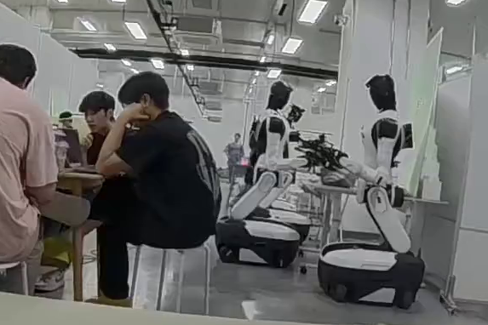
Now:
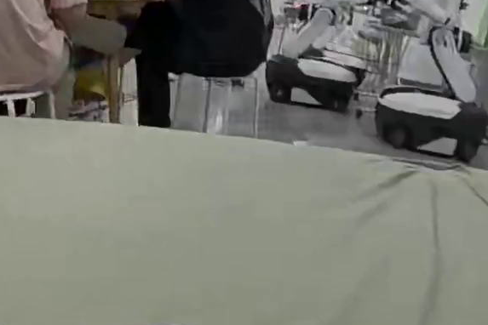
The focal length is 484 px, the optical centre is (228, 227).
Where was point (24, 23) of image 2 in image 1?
[4, 201]
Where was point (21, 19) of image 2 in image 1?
[2, 198]
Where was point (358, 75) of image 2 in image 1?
[301, 232]
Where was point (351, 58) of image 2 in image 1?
[295, 214]
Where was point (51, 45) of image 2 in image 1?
[26, 221]
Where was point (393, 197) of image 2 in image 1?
out of view
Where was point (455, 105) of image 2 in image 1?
[391, 257]
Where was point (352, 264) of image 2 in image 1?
out of view
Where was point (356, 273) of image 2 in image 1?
out of view
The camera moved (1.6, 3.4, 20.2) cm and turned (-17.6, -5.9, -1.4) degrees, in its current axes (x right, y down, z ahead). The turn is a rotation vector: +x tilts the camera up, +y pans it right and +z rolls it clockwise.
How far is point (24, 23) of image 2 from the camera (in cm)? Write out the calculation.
In image 1: (4, 201)
Lens distortion: too large to triangulate
Depth ≈ 122.4 cm
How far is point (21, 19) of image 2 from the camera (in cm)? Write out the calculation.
In image 1: (2, 198)
Lens distortion: too large to triangulate
Depth ≈ 121.3 cm
